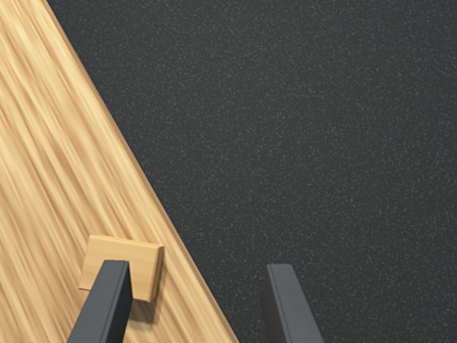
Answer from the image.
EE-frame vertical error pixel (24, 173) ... Up: 1.1 cm.
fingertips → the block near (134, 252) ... 4.4 cm.
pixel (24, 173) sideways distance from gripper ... Left: 10.6 cm.
